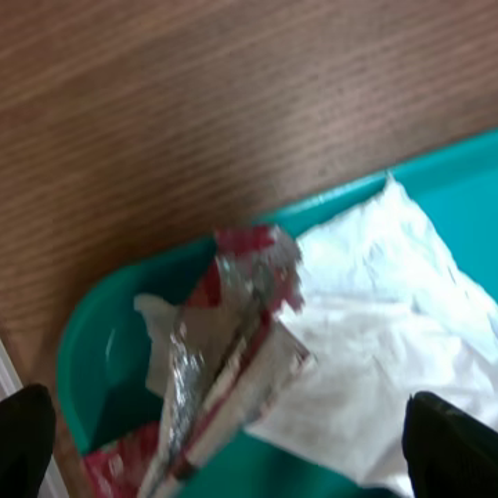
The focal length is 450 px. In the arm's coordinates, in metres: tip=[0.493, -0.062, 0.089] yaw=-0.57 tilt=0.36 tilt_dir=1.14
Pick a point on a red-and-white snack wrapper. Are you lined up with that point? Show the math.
Red-and-white snack wrapper: at (230, 345)
Spot straight below the gripper: (232, 371)
Offset right in the image ≈ -0.001 m
Offset up in the image ≈ 0.005 m
Image right, in the arm's axes = (cos(yaw), sin(yaw)) = (cos(-0.57), sin(-0.57)) = (0.842, -0.540)
Image up, in the arm's axes = (-sin(yaw), cos(yaw)) = (0.540, 0.842)
Move = offset right × image right + offset up × image up = -0.001 × (0.842, -0.540) + 0.005 × (0.540, 0.842) = (0.002, 0.005) m
Target = tip + move = (0.493, -0.062) + (0.002, 0.005) = (0.495, -0.057) m
Length of the move = √(0.002² + 0.005²) = 0.005 m
Lined up (within 0.02 m)? 0.005 < 0.02, so yes
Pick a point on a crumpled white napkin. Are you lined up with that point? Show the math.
Crumpled white napkin: at (411, 345)
Spot straight below the gripper: (232, 371)
Offset right in the image ≈ 0.063 m
Offset up in the image ≈ -0.007 m (as if seen from straight overhead; perspective puts the point's pixel above the landing spot)
Image right, in the arm's axes = (cos(yaw), sin(yaw)) = (cos(-0.57), sin(-0.57)) = (0.842, -0.540)
Image up, in the arm's axes = (-sin(yaw), cos(yaw)) = (0.540, 0.842)
Move = offset right × image right + offset up × image up = 0.063 × (0.842, -0.540) + (-0.007) × (0.540, 0.842) = (0.049, -0.040) m
Target = tip + move = (0.493, -0.062) + (0.049, -0.040) = (0.542, -0.102) m
Length of the move = √(0.049² + (-0.040)²) = 0.063 m
Lined up (within 0.02 m)? 0.063 ≥ 0.02, so no
